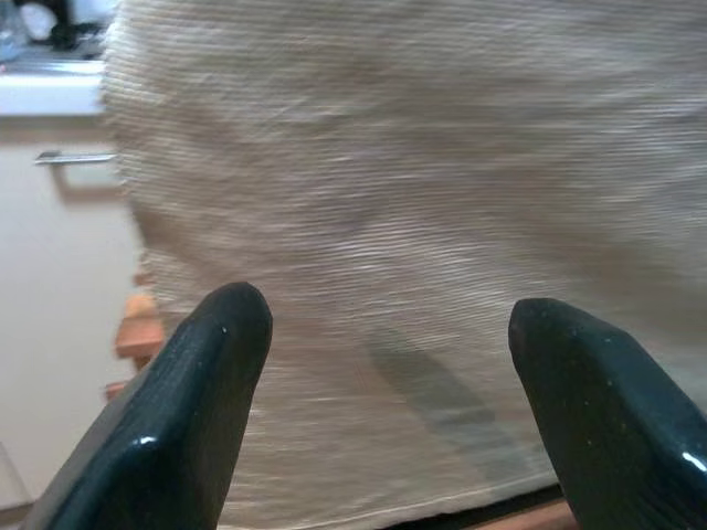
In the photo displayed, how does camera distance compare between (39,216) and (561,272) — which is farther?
(39,216)

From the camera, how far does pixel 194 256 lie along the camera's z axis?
0.470 feet

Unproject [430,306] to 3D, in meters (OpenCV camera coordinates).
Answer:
(0.024, 0.014, 0.152)

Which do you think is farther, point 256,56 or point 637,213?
point 637,213

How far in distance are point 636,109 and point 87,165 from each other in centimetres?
59.2

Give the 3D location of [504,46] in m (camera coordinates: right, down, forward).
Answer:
(0.038, -0.058, 0.117)

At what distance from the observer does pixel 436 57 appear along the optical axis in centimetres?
11.4

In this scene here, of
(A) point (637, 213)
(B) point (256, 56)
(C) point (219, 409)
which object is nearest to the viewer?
(C) point (219, 409)

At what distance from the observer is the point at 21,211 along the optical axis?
1.800ft

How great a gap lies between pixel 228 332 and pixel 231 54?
0.080 meters

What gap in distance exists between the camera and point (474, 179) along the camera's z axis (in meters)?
0.136

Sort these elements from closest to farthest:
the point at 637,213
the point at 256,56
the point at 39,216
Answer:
the point at 256,56 < the point at 637,213 < the point at 39,216

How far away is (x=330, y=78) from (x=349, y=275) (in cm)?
5.8

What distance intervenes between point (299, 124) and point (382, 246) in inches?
1.74

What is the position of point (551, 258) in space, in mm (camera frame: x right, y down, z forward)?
(65, -2, 150)

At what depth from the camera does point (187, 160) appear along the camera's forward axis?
0.130 m

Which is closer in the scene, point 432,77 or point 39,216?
point 432,77

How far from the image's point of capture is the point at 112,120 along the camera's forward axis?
0.409 feet

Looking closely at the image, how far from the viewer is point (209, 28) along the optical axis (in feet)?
0.382

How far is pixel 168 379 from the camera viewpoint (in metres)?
0.063

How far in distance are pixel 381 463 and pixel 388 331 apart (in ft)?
0.254

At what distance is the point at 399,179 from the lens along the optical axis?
0.131m

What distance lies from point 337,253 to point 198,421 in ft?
0.266
